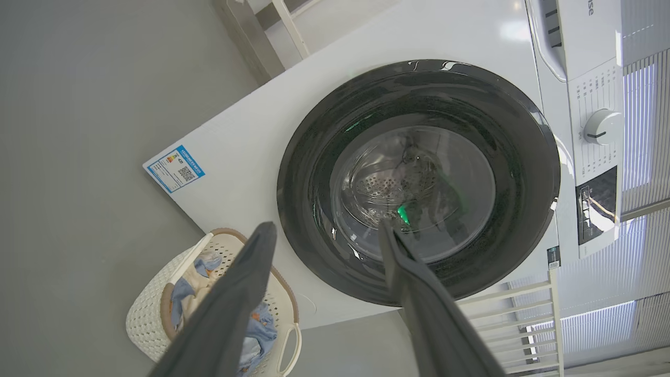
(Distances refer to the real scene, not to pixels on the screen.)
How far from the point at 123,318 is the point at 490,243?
630 millimetres

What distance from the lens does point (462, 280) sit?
1.638 ft

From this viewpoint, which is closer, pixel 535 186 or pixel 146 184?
pixel 535 186

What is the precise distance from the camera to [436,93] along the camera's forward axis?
0.353 metres

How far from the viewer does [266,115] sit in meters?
0.407

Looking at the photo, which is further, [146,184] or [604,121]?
[146,184]

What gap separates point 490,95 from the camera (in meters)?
0.338

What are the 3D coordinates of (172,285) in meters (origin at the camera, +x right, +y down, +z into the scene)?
(-0.226, 0.143, 0.357)

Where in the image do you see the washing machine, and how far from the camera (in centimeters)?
(251, 136), 42.8 centimeters

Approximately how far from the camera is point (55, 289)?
0.333 m

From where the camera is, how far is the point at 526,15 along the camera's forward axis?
1.014 feet

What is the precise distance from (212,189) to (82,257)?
21.4cm

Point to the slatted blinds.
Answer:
(643, 104)

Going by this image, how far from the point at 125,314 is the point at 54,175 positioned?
24.1cm

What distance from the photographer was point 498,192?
0.435 meters

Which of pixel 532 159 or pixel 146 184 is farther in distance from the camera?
pixel 146 184

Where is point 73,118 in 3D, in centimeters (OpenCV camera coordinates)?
(-44.9, -11.2, 42.6)

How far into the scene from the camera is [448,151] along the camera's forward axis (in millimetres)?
431

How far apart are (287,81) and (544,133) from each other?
36.8cm
